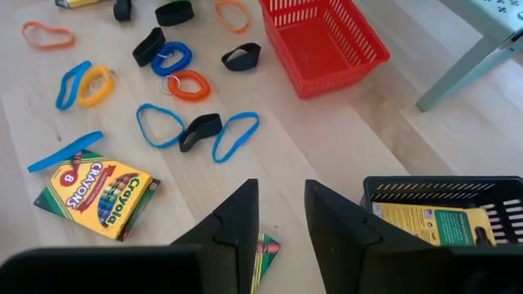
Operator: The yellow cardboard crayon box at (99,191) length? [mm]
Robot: Approximately 103 millimeters
